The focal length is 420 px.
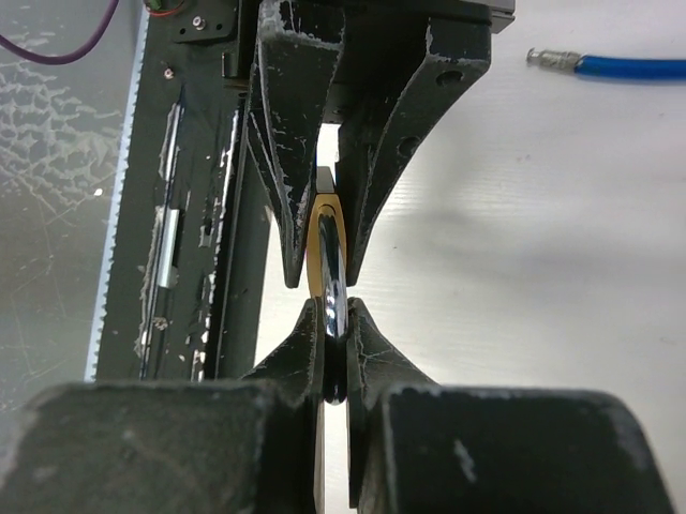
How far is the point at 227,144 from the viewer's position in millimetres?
363

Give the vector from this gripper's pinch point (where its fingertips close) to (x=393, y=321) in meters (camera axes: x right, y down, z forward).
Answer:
(0.039, 0.029, 0.153)

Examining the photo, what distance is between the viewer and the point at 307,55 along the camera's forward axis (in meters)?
0.108

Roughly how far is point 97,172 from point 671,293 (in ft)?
1.567

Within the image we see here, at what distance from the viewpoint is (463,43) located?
0.114 meters

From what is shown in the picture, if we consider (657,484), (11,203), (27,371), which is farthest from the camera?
(11,203)

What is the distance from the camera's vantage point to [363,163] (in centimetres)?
15.8

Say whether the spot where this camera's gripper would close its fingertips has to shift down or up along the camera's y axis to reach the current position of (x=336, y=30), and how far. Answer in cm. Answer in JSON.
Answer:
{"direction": "up", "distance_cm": 7.5}

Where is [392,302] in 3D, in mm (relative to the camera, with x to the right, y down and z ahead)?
(36, 32, 304)

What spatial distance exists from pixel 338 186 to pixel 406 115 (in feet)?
0.199

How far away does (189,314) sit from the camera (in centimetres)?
35.7

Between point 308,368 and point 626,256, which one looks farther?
point 626,256

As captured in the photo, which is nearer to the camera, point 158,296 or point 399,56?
point 399,56

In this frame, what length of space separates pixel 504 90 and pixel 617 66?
0.069 meters

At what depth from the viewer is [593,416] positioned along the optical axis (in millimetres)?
33

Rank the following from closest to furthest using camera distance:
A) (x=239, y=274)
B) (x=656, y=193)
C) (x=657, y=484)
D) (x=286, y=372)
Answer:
(x=657, y=484), (x=286, y=372), (x=656, y=193), (x=239, y=274)

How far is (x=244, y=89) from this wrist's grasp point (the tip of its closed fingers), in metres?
0.105

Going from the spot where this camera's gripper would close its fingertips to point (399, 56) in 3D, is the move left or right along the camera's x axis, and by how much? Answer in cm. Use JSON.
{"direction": "right", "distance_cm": 1.9}

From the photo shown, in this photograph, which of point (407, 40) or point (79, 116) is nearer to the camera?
point (407, 40)

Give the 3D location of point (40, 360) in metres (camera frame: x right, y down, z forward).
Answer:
(-0.294, 0.099, 0.403)

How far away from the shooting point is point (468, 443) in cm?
3.2

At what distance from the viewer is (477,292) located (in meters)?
0.286

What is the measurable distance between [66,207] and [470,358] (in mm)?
402

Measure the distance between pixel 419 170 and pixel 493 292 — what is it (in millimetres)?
102

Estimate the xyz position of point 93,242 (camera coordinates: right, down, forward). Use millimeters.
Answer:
(-238, -15, 397)

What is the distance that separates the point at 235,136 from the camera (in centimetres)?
36.2

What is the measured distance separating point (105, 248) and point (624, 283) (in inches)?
16.61
